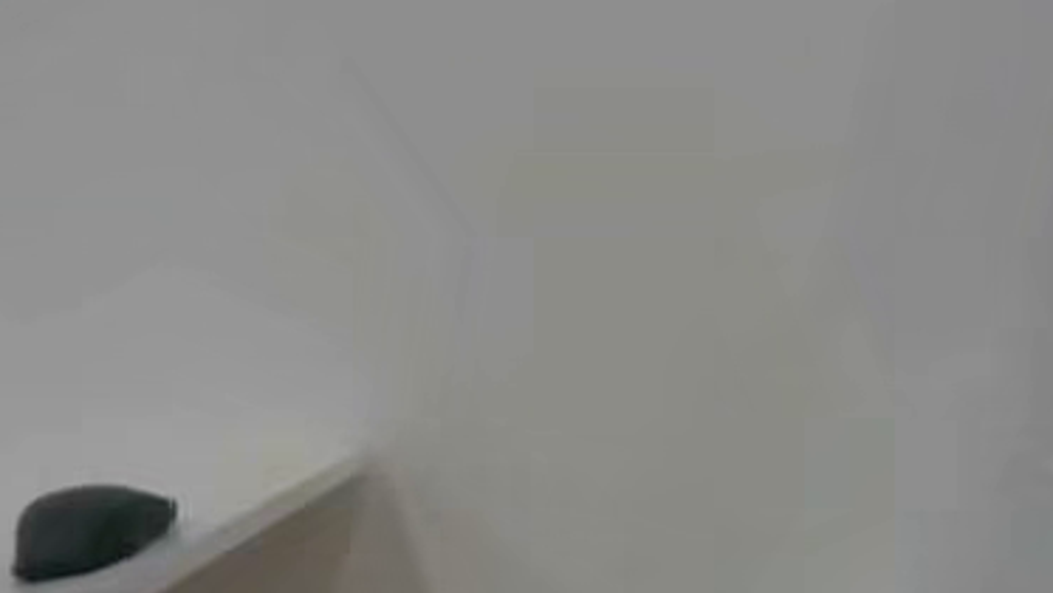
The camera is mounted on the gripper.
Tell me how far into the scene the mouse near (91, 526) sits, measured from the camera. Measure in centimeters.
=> 50.4 centimeters
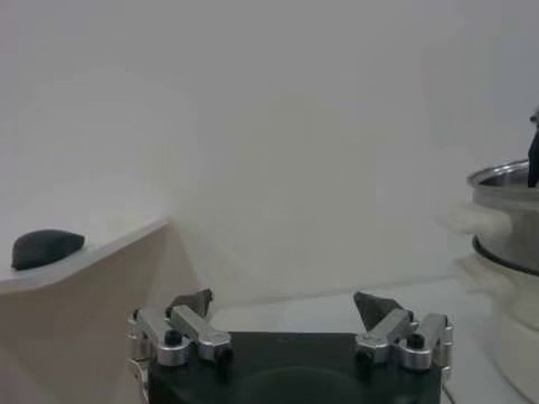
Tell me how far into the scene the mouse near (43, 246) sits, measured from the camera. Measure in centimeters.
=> 47.4 centimeters
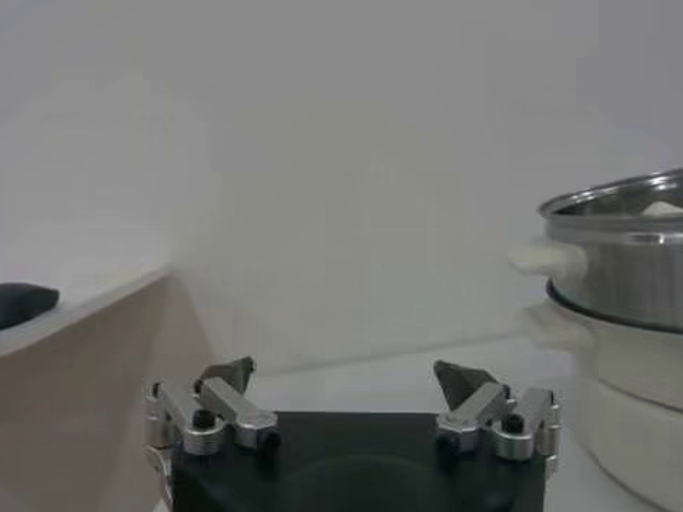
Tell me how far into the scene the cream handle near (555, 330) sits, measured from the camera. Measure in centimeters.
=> 37.5 centimeters
